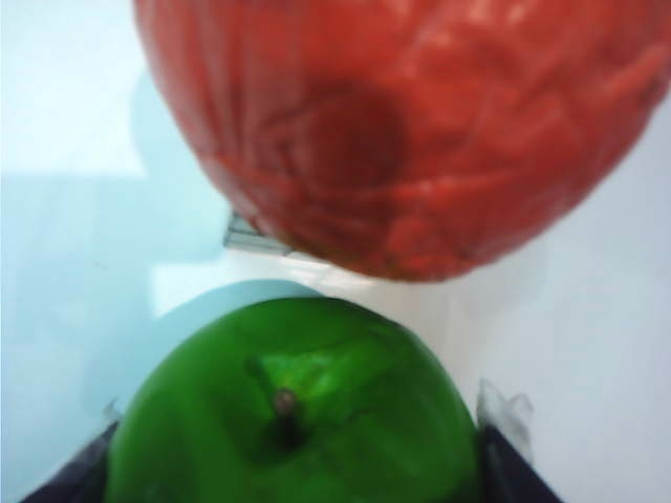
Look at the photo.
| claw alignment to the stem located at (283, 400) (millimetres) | left: 2, up: 10 |
